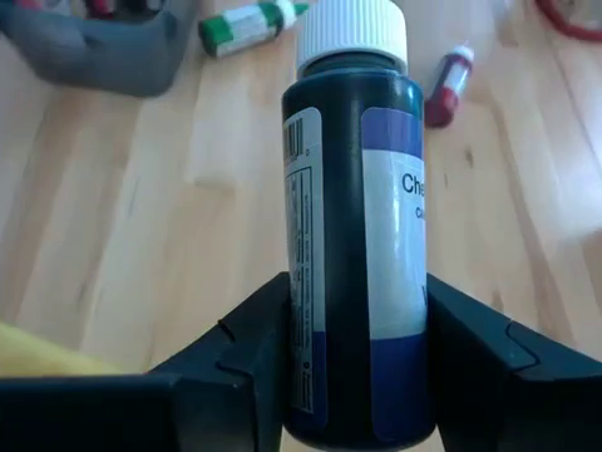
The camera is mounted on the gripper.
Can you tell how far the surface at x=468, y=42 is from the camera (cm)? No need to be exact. It's about 46 cm away.
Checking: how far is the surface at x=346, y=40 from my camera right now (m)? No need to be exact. 0.09 m from the camera.
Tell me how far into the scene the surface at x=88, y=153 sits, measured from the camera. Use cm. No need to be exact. Looks like 34 cm.
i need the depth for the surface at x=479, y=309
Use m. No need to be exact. It's about 0.08 m away.
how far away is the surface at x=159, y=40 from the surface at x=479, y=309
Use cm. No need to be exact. Roughly 33 cm.
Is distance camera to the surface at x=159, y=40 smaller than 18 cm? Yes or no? No
